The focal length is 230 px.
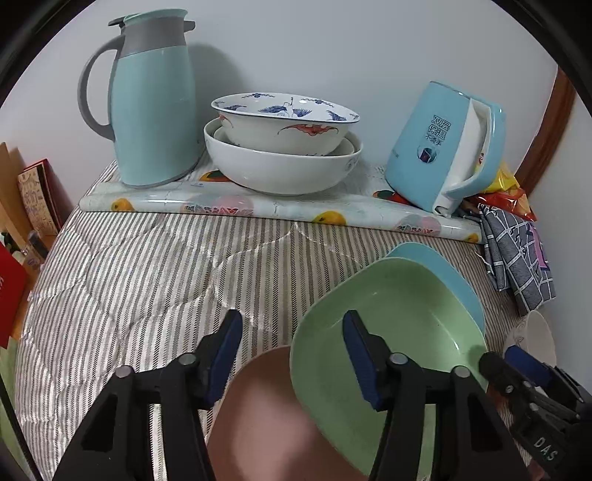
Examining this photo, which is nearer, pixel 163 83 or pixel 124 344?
pixel 124 344

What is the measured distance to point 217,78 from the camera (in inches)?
10.22

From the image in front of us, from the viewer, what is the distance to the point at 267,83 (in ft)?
0.909

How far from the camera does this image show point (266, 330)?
0.578 feet

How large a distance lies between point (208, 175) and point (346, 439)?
320 mm

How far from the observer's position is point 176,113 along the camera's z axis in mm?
208

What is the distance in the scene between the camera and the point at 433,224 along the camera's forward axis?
0.261 metres

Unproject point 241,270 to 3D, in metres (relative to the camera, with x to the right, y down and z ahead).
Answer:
(-0.047, 0.012, 0.205)

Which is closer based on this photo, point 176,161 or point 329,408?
point 329,408

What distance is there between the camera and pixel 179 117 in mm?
216

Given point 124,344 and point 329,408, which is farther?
point 124,344

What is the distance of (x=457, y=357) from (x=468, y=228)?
0.760 feet

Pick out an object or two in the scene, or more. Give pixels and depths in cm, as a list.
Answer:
- pink plate [259, 417]: 12.7 cm
- green plate [400, 318]: 15.9 cm

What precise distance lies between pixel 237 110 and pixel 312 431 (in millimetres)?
364

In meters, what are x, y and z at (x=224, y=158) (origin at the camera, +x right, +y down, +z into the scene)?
(-0.067, -0.098, 0.203)

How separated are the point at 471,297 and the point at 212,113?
0.449 meters

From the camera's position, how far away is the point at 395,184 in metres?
0.319

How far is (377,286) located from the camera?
0.521ft
